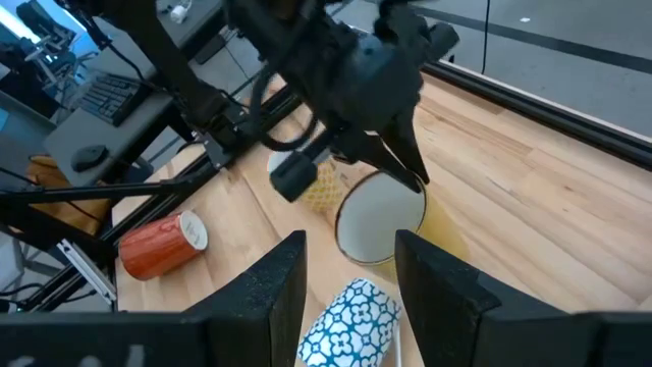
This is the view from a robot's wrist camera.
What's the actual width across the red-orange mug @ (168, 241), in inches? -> About 4 inches.
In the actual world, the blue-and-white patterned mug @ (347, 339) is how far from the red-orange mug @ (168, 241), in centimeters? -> About 37 centimeters.
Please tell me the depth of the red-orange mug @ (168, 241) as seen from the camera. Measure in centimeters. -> About 55 centimeters.
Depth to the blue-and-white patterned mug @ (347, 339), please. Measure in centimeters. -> About 32 centimeters.
